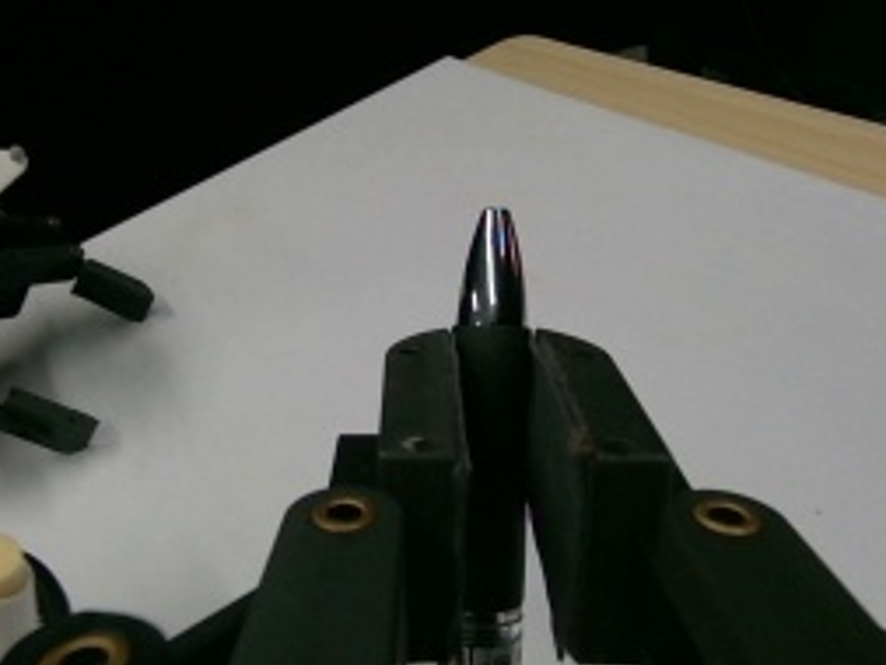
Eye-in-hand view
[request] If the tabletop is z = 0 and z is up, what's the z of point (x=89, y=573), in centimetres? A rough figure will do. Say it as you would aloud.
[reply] Zero centimetres.
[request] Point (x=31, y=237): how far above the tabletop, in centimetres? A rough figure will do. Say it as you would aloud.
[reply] Six centimetres.
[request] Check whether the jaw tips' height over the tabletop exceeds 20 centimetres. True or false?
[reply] False.
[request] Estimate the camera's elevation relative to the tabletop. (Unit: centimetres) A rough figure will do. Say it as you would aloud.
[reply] Twenty-three centimetres.
